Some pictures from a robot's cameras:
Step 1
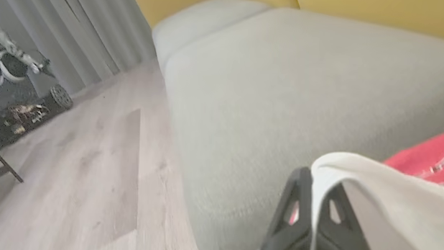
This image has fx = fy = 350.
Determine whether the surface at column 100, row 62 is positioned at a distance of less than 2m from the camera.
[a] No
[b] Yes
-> [a] No
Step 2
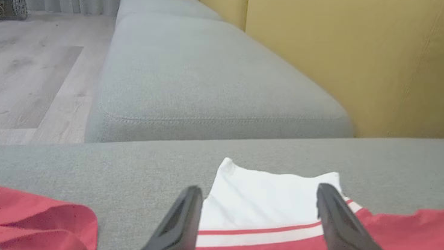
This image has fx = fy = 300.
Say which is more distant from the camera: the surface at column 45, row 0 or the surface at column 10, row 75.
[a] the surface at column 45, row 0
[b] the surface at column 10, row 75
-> [a] the surface at column 45, row 0
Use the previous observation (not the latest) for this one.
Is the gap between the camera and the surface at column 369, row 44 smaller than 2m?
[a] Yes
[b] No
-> [a] Yes
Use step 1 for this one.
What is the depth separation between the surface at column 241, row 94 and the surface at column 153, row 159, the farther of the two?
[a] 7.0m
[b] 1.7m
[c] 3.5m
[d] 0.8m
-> [d] 0.8m
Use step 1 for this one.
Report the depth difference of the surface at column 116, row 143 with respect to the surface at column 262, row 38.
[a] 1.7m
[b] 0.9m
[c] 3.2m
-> [b] 0.9m
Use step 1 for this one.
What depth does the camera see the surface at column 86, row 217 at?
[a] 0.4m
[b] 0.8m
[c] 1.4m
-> [c] 1.4m
